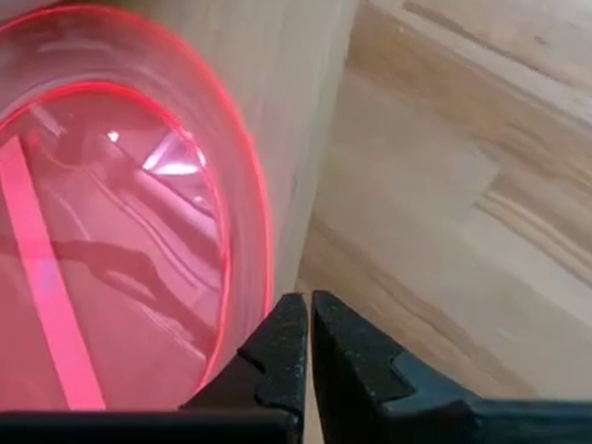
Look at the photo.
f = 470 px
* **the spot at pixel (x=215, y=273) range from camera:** 5.0 in
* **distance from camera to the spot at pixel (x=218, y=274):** 4.9 in
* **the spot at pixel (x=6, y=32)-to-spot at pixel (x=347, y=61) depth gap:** 5.0 in
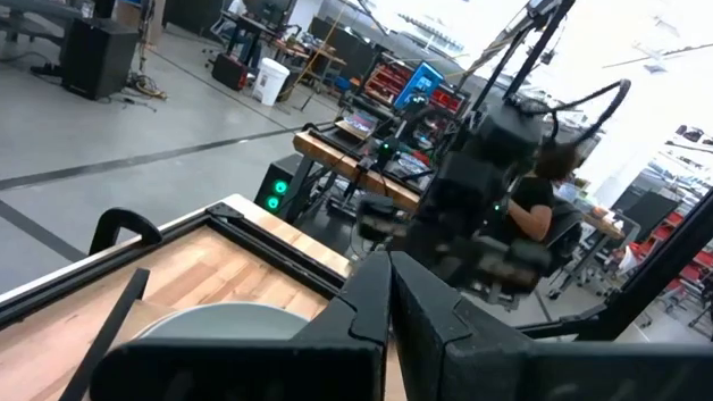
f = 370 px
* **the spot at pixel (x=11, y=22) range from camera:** 113.9 in
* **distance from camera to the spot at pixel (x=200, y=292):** 22.8 in
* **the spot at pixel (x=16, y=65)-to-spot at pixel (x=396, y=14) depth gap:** 73.1 in
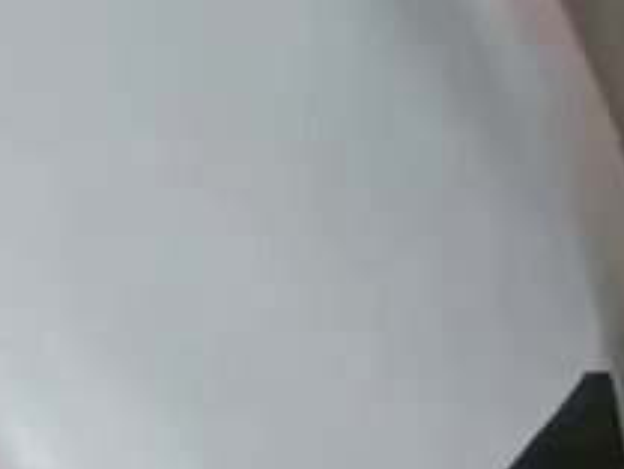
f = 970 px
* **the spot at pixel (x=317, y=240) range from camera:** 5.5 in
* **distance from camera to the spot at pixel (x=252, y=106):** 5.3 in
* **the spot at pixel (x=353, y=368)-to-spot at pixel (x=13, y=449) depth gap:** 2.6 in
